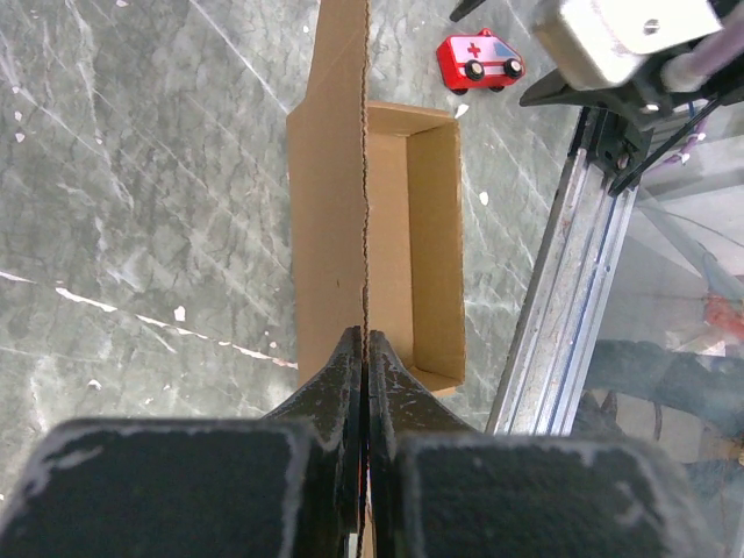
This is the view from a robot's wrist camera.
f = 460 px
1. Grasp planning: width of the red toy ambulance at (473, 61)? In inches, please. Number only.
1.5
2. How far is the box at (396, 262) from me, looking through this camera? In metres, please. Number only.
0.334
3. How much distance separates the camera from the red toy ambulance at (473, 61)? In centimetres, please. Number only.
33.3
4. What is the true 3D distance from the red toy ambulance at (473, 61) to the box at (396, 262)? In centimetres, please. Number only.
15.8
